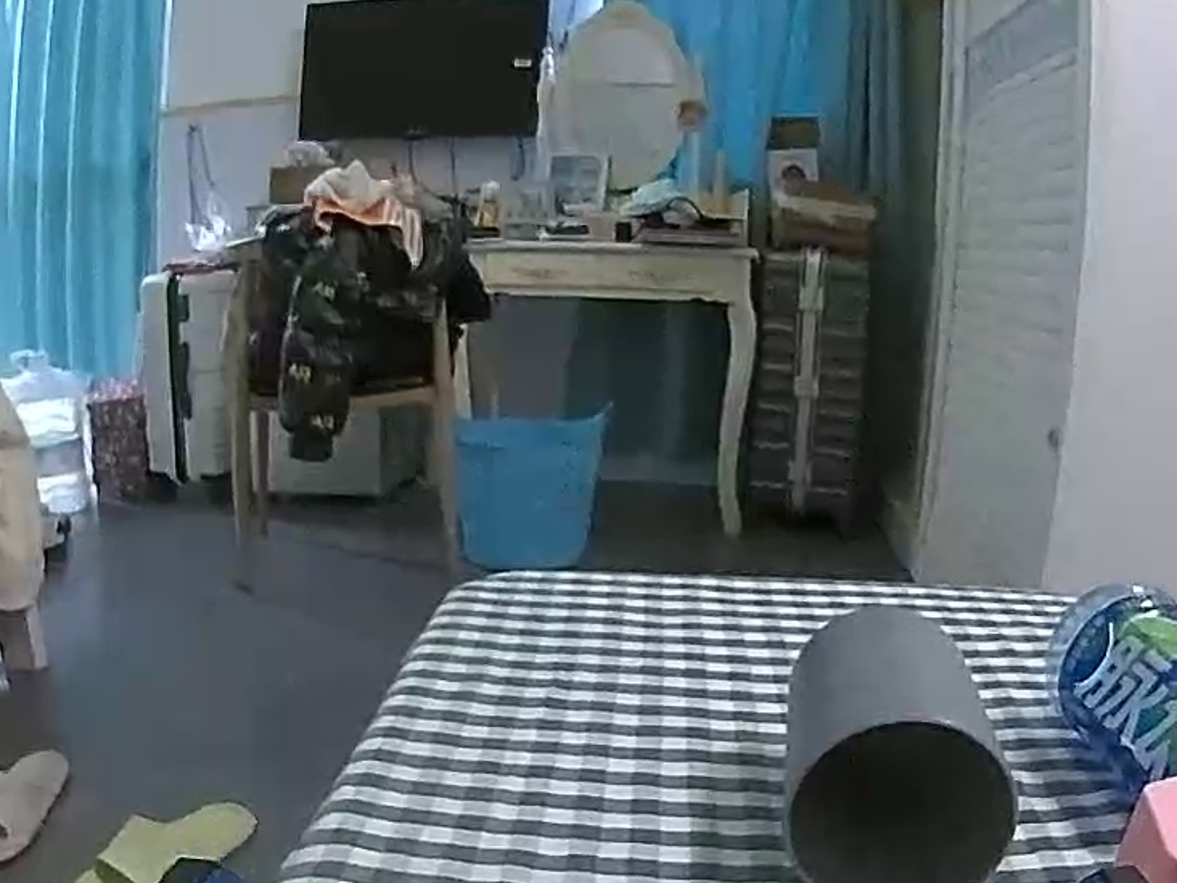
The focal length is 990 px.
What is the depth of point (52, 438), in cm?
233.1
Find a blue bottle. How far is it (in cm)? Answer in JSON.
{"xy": [1158, 697], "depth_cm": 32.2}
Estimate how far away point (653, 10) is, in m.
2.439
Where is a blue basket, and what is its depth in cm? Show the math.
Location: (524, 480)
Edge pixels: (460, 496), (593, 488)
Apparent size = sqrt((593 - 460)^2 + (496 - 488)^2) = 133 px
Physical size ≈ 28.4 cm
Distance from the camera = focal length * physical size / apparent size = 990 * 28.4 / 133 = 211.4 cm
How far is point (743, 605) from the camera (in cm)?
53.5
